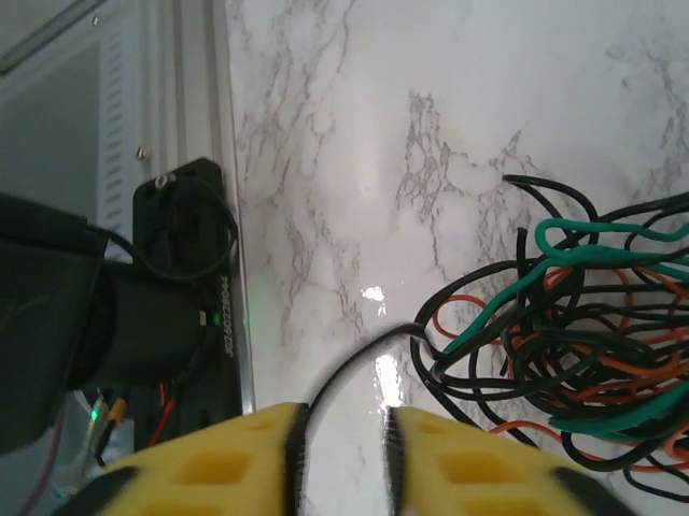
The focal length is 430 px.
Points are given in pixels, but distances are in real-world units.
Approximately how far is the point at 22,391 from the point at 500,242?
7.09 inches

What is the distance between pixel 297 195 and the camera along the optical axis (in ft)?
0.755

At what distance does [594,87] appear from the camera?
0.172 metres

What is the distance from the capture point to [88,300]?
15.1 centimetres

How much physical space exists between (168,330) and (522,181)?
0.169 meters

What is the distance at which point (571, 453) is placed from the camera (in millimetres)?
136

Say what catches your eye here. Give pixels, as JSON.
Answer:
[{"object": "stray black strand", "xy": [366, 346]}]

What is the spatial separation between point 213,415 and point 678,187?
0.730ft

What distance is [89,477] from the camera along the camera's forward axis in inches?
10.15

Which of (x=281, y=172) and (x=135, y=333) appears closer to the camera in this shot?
(x=135, y=333)

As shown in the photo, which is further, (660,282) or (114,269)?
(114,269)

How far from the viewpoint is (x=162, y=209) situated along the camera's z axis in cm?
24.8

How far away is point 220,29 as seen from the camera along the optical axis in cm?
28.6

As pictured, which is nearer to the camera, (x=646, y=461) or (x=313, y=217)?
(x=646, y=461)

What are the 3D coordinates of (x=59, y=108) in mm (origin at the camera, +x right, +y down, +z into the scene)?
(-245, -132, 363)

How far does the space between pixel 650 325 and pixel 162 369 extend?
19.9 cm

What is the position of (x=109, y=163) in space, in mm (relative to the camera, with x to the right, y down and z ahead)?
(-176, -73, 315)

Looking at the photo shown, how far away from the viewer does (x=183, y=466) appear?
68 mm
